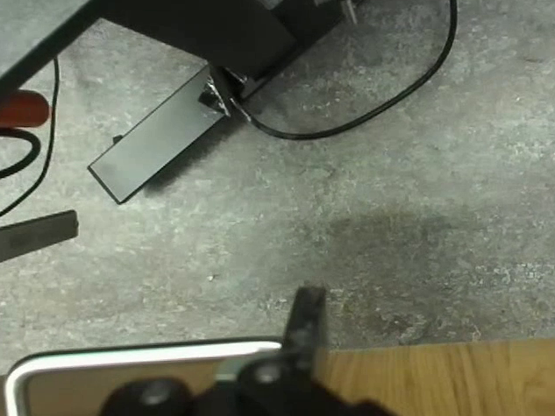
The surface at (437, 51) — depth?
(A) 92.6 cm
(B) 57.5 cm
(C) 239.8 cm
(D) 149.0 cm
(A)
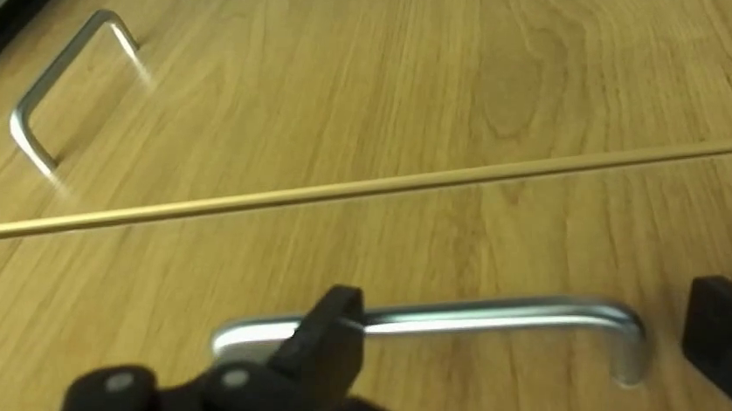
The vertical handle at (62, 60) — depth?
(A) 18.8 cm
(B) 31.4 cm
(B)
